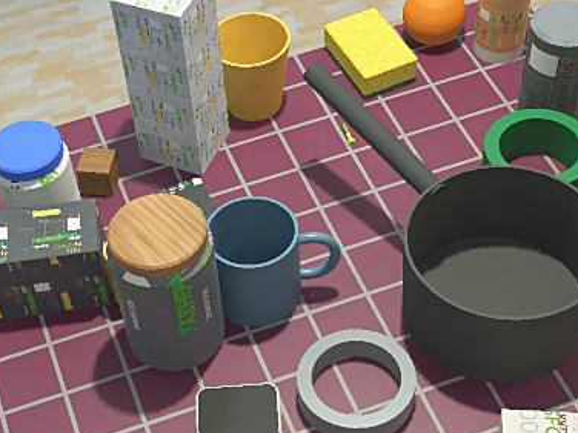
1. Find the distance between the mug at [260, 241] and the camera. Roughly is fine. Answer in a sentence.
The camera sees the mug at [260, 241] at a depth of 108 cm.
2. Find the distance between the block at [99, 171] and the camera. Roughly is fine. Answer in a sentence.
The camera sees the block at [99, 171] at a depth of 114 cm.
3. Find the distance between the point at [33, 380] and the camera. Roughly is fine. Answer in a sentence.
The camera sees the point at [33, 380] at a depth of 102 cm.
4. Find the distance between the sponge at [371, 54] and the camera. Roughly is fine. Answer in a sentence.
The camera sees the sponge at [371, 54] at a depth of 123 cm.
